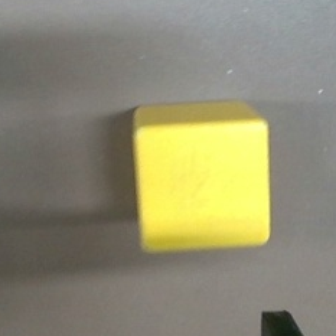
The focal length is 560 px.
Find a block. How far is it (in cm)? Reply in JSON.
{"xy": [201, 175], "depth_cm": 21.3}
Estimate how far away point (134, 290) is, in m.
0.272
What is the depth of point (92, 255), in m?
0.270
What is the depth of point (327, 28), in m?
0.250
